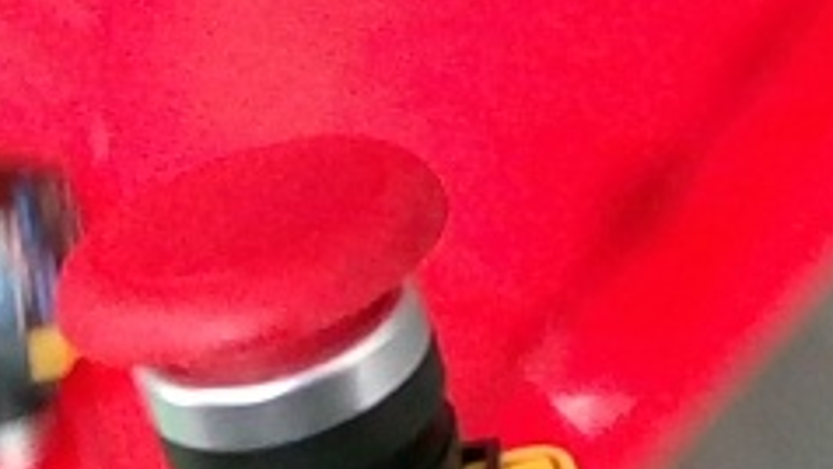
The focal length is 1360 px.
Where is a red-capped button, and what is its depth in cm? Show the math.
Pixel: (250, 264)
Edges: (60, 307), (443, 222)
Span in pixels = sqrt((443 - 60)**2 + (307 - 222)**2) = 392 px
Actual span ~ 3.8 cm
Distance from the camera = focal length * actual span / span in pixels = 1360 * 3.8 / 392 = 13.2 cm
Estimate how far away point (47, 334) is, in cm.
29.7
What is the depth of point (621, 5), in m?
0.271
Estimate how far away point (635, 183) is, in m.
0.288
